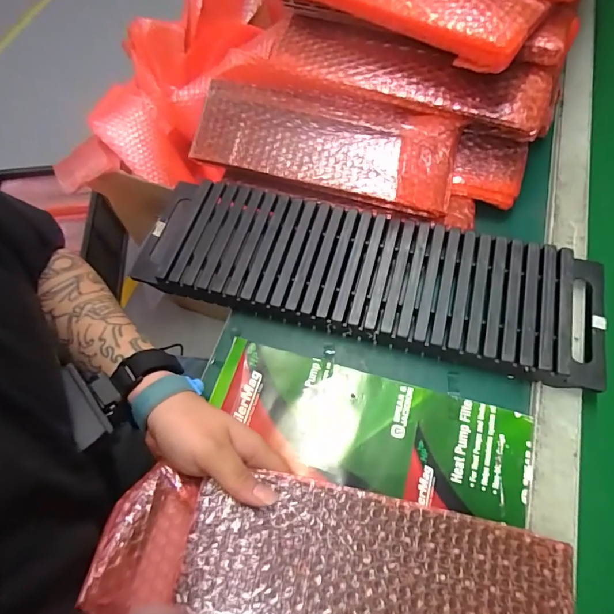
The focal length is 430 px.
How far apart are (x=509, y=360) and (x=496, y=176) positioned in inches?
8.04

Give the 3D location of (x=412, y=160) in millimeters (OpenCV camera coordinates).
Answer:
(108, -149, 436)

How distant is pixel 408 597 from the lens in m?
0.301

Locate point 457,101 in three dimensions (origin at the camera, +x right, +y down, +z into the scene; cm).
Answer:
(14.9, -20.3, 42.1)

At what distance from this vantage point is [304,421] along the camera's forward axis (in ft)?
1.282

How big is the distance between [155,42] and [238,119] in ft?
1.877

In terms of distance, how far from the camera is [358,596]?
29.8 cm

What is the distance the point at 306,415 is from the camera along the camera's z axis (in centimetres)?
39.4

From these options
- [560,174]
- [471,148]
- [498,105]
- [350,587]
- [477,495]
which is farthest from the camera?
[560,174]

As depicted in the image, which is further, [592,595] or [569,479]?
[592,595]

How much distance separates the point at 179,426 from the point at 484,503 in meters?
0.254

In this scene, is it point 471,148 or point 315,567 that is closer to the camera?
point 315,567

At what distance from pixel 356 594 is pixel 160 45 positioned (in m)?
1.008

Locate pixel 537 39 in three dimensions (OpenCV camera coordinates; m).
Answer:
(0.213, -0.248, 0.395)

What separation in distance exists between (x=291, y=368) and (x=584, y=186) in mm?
397

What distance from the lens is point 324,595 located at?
296mm

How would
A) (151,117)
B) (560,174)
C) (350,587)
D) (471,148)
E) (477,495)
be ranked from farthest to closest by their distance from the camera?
(151,117)
(560,174)
(471,148)
(477,495)
(350,587)

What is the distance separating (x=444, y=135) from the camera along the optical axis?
437mm

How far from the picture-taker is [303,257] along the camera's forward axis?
0.443 metres

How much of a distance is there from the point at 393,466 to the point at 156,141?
737 mm

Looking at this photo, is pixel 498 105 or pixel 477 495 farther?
pixel 498 105

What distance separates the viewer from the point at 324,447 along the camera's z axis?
0.380 m

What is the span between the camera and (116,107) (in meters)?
0.790
